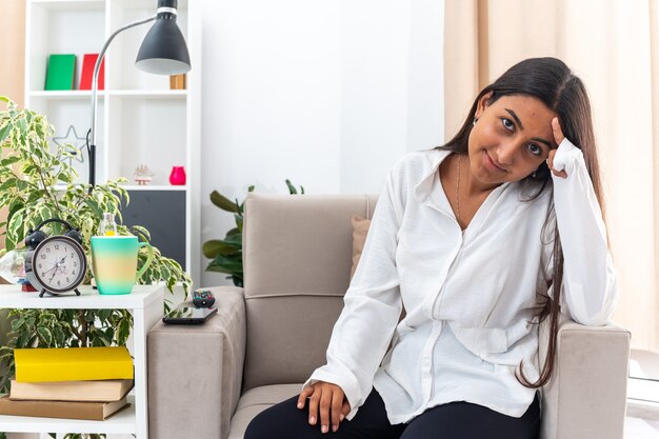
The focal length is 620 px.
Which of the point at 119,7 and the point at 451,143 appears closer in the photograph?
the point at 451,143

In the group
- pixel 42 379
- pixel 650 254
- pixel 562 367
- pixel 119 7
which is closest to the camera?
pixel 562 367

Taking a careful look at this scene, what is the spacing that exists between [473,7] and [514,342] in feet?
5.98

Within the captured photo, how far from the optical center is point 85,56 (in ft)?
10.0

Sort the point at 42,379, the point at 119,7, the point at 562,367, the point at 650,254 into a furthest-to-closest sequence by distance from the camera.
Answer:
the point at 119,7 > the point at 650,254 > the point at 42,379 > the point at 562,367

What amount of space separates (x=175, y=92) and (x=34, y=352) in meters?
1.73

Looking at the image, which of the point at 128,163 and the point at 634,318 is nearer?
the point at 634,318

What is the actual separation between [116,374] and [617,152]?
200 centimetres

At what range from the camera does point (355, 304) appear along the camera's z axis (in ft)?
4.33

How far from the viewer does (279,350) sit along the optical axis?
1.70m

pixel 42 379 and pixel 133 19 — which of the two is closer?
pixel 42 379

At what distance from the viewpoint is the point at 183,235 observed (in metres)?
2.84

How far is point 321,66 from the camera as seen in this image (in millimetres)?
3068

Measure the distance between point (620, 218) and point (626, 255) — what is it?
0.48 ft

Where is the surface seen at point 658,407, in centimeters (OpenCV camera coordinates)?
(128, 73, 239)

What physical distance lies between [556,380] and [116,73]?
101 inches

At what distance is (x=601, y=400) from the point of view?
44.1 inches

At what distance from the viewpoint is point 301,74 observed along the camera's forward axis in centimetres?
308

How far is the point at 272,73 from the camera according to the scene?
3086 millimetres

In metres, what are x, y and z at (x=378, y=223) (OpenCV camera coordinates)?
(0.11, 0.01, 1.39)

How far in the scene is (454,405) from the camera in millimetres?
1133

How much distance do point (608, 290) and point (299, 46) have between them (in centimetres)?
225

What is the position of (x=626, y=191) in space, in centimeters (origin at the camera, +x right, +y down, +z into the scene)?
(116, -11, 239)
